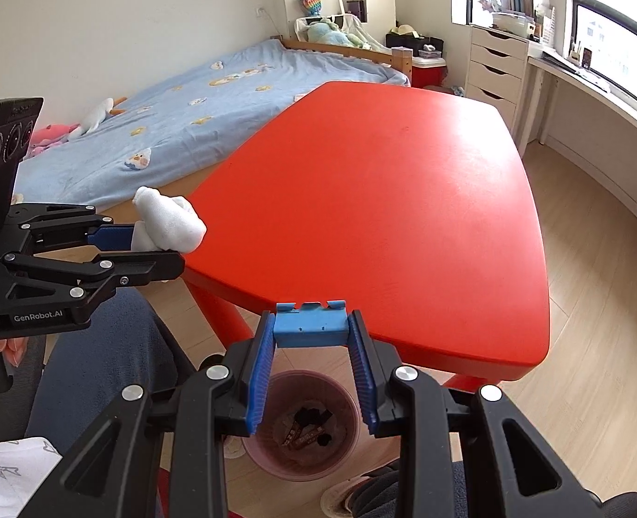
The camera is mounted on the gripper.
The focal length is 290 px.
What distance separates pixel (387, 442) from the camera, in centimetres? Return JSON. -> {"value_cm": 55.9}
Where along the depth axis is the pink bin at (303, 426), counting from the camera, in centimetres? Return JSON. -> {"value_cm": 58.3}
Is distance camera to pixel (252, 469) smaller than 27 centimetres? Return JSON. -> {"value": false}
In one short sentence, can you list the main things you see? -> I see a red table, a bed with blue bedding, a white drawer unit, a pink bin, a white cloth-like item and a small blue object, along with black gripper arms and a person's legs.
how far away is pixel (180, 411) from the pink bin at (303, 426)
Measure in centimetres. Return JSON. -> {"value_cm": 63.0}
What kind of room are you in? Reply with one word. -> Bedroom
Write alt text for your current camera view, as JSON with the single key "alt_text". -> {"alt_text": "Two black grippers, one holding a blue object and the other a soft white item, beside a red table with a bed behind it and a pink bin below."}
